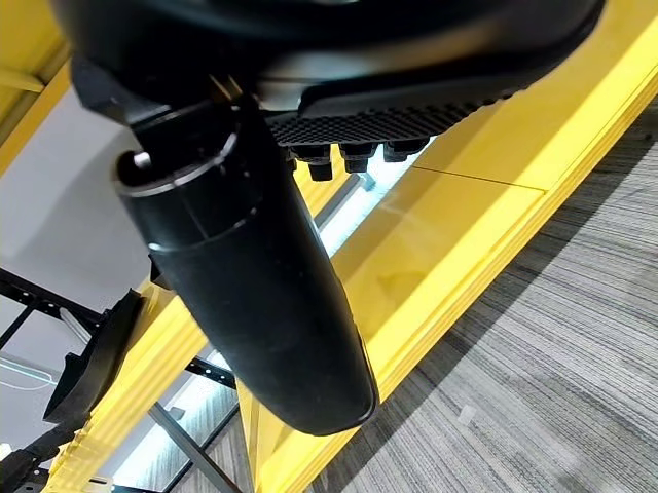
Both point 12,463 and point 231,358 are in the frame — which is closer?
point 231,358

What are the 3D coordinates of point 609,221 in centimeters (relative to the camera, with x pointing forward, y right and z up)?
(68.6, 62.4, 7.1)

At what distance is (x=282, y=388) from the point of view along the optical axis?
0.282 feet

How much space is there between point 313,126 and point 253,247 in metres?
0.03

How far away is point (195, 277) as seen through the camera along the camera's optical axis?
6.5 cm

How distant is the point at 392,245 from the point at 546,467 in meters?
0.52

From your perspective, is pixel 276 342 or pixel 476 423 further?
pixel 476 423

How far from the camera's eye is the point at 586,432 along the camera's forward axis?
522 mm

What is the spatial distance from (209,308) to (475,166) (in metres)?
0.80

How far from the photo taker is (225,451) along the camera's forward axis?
102.9 centimetres

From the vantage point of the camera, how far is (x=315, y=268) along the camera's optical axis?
7.4 centimetres

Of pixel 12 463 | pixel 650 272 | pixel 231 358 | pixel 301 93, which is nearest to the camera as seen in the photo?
pixel 301 93

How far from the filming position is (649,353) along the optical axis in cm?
52.0

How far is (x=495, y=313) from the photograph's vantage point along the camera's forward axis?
0.74 m

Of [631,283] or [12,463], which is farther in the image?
[631,283]

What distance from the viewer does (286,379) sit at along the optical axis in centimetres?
8.4

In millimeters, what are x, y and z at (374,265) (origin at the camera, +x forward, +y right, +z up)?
(783, 118, -30)

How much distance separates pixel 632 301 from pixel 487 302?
263mm

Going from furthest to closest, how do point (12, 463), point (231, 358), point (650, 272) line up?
point (650, 272) → point (12, 463) → point (231, 358)

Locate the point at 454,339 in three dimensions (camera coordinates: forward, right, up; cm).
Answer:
(77.5, 31.8, -21.5)

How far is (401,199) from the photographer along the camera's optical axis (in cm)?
87.0

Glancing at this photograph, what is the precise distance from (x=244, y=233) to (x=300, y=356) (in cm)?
3.8

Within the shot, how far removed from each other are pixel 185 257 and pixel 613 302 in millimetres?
797
